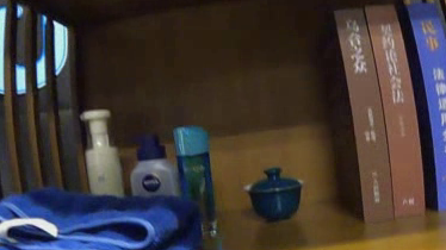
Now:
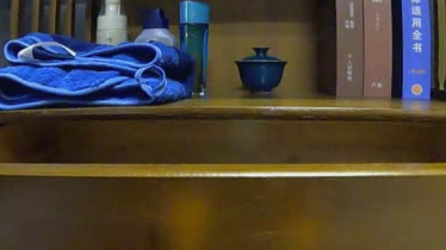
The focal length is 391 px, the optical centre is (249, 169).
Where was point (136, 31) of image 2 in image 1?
[131, 162]
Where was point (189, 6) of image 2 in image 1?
[184, 134]
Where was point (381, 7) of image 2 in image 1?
[403, 108]
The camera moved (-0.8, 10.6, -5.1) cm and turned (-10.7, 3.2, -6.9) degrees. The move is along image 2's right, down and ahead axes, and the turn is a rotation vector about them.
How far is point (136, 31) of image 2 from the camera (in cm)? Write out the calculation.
Match in image 1: (131, 162)
Lens distortion: too large to triangulate
Depth ≈ 60.4 cm
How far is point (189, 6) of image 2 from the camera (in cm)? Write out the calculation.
Match in image 1: (184, 134)
Lens distortion: too large to triangulate
Depth ≈ 46.4 cm
